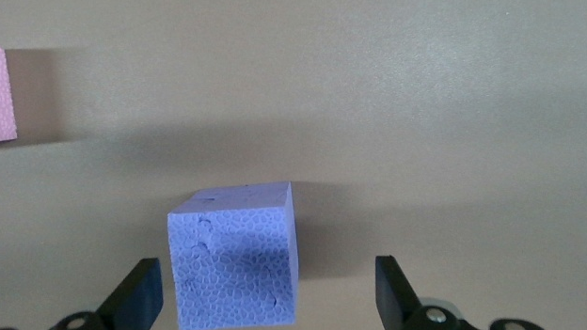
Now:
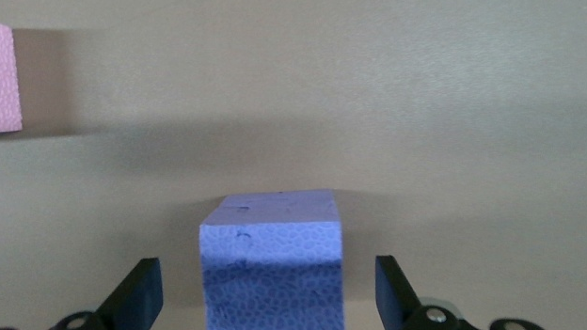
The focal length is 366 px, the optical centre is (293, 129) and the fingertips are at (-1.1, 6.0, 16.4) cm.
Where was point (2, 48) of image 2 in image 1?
out of view
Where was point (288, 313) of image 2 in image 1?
[244, 285]
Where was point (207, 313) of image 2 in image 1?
[177, 288]
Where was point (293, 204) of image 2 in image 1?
[253, 194]
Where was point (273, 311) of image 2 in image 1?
[231, 284]
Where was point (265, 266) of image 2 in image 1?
[223, 247]
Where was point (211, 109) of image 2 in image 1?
[182, 114]
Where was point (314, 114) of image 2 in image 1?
[273, 115]
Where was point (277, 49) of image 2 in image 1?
[238, 59]
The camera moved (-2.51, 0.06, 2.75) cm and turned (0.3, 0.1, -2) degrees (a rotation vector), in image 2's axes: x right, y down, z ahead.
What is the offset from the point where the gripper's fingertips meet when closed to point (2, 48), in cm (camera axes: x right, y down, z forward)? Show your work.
Match in image 1: out of view, so can't triangulate
Estimated depth ≈ 20.0 cm
Right of the camera ≈ -16.2 cm
Down from the camera ≈ -4.5 cm
From the fingertips = (right, down, depth) − fingertips = (-16.2, -4.5, 20.0) − (-1.1, 6.0, 16.4) = (-15.1, -10.5, 3.6) cm
Is that point where the fingertips would close? no
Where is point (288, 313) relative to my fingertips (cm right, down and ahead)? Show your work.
Match in image 1: (244, 285)
Lens distortion: small
Corrected for the turn = (244, 285) rotated by (-0.3, -0.1, 2) degrees = (238, 285)
Parallax in x = 238 − 288 = -50 px
Pixels from centre = 238 − 293 = -55 px
Depth = (focal length × move right − pixels from centre × move ahead) / parallax = (366 × (-2.51) − (-55) × 2.75) / (-50) = (-918.66 − (-151.25)) / (-50) = -767.41 / (-50) = 15.3 cm
Right of the camera = (x − centre x) × depth / focal length = (288 − 293) × 15.3 / 366 = -0.2 cm
Down from the camera = (y − centre y) × depth / focal length = (313 − 129) × 15.3 / 366 = 7.7 cm
From the fingertips = (right, down, depth) − fingertips = (-0.2, 7.7, 15.3) − (-1.1, 6.0, 16.4) = (0.9, 1.7, -1.1) cm
Is that point where the fingertips would close? maybe
